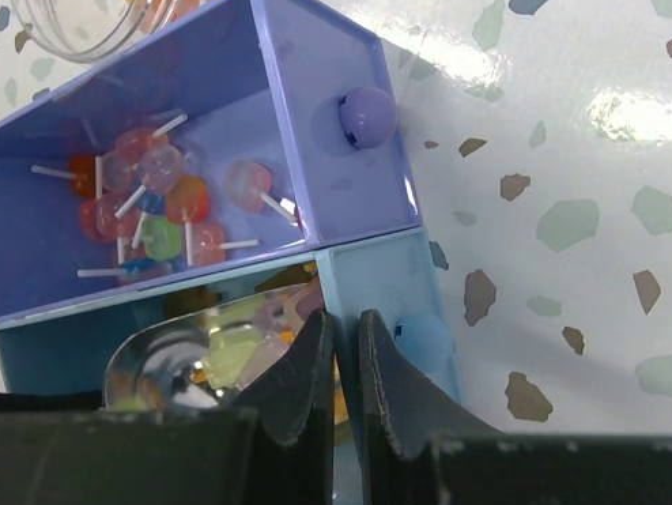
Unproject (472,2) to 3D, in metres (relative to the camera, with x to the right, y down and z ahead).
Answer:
(0.047, -0.086, 0.183)

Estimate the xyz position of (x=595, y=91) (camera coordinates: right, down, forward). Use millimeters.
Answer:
(83, -51, 168)

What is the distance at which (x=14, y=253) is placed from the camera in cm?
23.6

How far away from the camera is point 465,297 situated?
197 millimetres

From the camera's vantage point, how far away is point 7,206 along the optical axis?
236mm

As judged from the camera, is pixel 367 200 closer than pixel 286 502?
No

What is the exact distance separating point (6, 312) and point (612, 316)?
23.8 centimetres

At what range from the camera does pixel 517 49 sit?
17.8cm

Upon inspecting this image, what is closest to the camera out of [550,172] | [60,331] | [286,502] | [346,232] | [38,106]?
[286,502]

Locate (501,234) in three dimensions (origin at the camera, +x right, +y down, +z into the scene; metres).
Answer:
(0.059, -0.006, 0.188)

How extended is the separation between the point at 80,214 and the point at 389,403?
0.227 m

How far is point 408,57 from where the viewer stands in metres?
0.197

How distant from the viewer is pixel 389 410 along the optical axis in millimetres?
80

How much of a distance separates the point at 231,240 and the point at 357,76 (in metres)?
0.099

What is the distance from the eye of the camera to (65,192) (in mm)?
259

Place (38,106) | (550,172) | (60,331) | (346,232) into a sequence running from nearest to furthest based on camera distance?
(346,232) < (550,172) < (38,106) < (60,331)

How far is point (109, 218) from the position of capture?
261 millimetres

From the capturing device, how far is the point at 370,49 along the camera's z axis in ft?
0.625

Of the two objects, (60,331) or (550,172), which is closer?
(550,172)

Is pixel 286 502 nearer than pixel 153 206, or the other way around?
pixel 286 502

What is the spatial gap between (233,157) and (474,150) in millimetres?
104

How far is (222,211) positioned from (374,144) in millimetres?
99

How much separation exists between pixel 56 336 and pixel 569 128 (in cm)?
22.6
